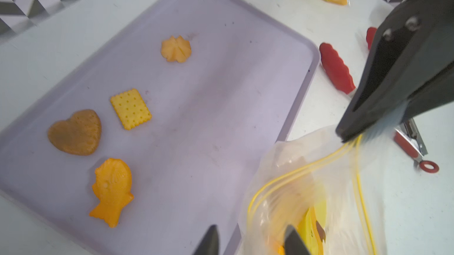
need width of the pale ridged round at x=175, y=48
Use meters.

Approx. 0.045 m

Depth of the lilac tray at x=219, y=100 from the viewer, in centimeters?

Approx. 29.5 cm

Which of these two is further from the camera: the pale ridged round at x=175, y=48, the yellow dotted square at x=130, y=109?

The pale ridged round

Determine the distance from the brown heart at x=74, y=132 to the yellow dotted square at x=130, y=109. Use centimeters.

Approx. 6.5 cm

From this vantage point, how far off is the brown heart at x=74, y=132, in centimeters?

Approx. 23.6 cm

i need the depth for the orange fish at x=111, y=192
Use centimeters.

Approx. 21.7 cm

